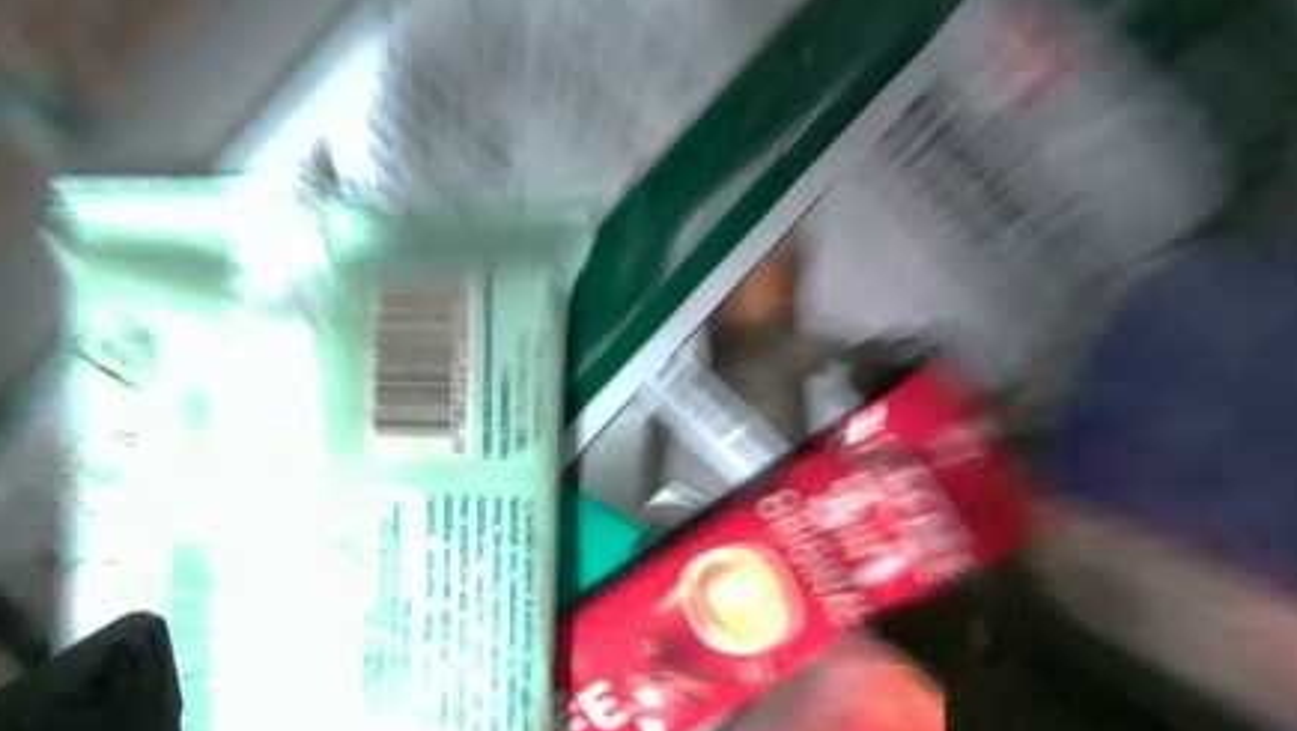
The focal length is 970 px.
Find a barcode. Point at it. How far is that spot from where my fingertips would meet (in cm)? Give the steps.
Where the fingertips would meet: pixel (551, 667), depth ~ 9.5 cm
Barcode: pixel (418, 353), depth ~ 15.9 cm
Ahead = object depth - fingertip depth = 15.9 - 9.5 = 6.4 cm
Right of the fingertips ~ -2.2 cm
Down from the fingertips ~ -2.9 cm
Total distance = sqrt(ahead**2 + right**2 + down**2) = sqrt(6.4**2 + (-2.2)**2 + (-2.9)**2) = 7.4 cm
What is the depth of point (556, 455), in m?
0.161
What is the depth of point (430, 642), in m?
0.161
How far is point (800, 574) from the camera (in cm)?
15.7
